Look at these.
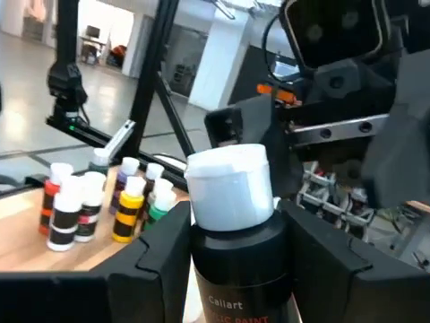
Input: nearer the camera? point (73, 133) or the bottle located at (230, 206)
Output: The bottle located at (230, 206).
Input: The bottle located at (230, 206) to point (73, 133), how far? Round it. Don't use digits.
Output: Eighty centimetres.
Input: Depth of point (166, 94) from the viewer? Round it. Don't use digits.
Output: Sixty-five centimetres.
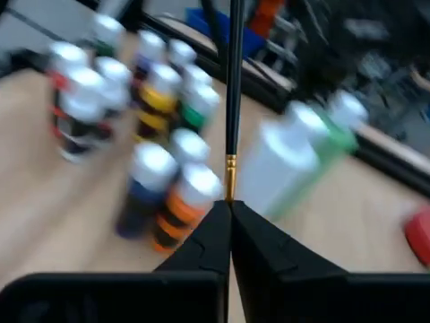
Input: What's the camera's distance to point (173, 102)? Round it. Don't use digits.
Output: Thirty-four centimetres.
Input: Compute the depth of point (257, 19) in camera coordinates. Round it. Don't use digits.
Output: Two hundred twenty-nine centimetres.
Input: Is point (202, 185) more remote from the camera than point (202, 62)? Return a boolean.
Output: False
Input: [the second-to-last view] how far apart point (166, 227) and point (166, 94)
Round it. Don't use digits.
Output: Sixty-one centimetres.
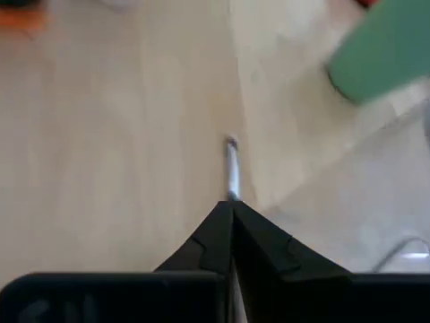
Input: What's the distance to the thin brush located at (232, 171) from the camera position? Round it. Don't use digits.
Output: Seventeen centimetres.
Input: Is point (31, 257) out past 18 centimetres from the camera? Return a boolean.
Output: False
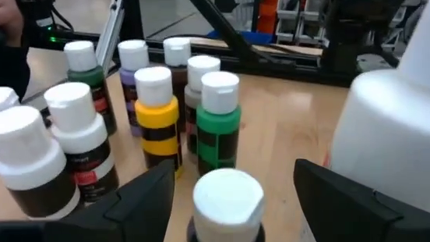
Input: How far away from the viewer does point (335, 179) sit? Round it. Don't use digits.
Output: Eight centimetres.
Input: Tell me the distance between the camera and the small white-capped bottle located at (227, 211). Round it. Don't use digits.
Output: Nine centimetres.
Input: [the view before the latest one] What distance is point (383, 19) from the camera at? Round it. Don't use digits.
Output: Twenty-two centimetres.
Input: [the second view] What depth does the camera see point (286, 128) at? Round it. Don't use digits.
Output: Twenty-three centimetres.
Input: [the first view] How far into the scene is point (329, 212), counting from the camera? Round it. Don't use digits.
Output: Two hundred sixteen centimetres.
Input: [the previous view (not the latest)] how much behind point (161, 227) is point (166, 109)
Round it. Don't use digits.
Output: Three centimetres.
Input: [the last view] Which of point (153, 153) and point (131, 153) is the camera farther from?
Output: Point (131, 153).
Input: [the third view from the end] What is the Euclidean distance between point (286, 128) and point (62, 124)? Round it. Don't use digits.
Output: Twenty-one centimetres.
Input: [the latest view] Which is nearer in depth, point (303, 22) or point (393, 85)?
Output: Point (393, 85).
